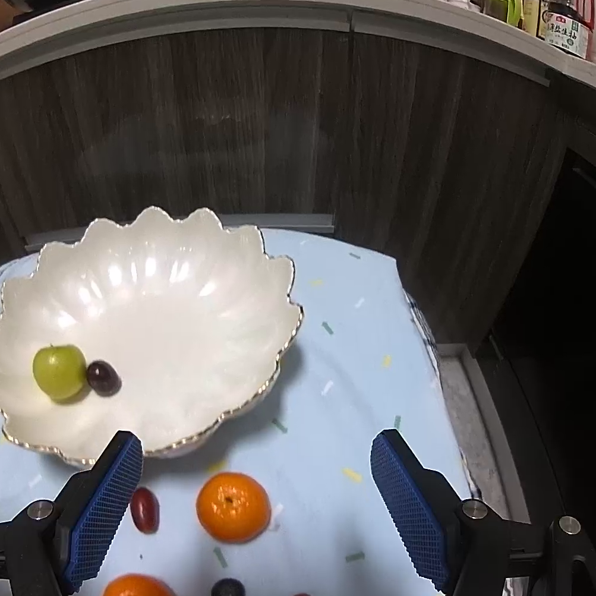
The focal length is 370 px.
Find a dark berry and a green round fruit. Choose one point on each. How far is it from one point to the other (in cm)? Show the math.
Dark berry: pixel (103, 381), depth ~ 28.1 cm
Green round fruit: pixel (57, 368), depth ~ 26.2 cm
Gap in the image plane ~ 3.5 cm
Depth gap = 28.1 - 26.2 = 1.9 cm
Straight-line distance = sqrt(gap in the image plane**2 + depth gap**2) = sqrt(3.5**2 + 1.9**2) = 4.0 cm
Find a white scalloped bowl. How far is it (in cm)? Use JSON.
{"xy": [186, 306], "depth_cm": 36.1}
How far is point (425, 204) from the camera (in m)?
0.55
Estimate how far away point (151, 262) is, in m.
0.38
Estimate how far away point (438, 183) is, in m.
0.52
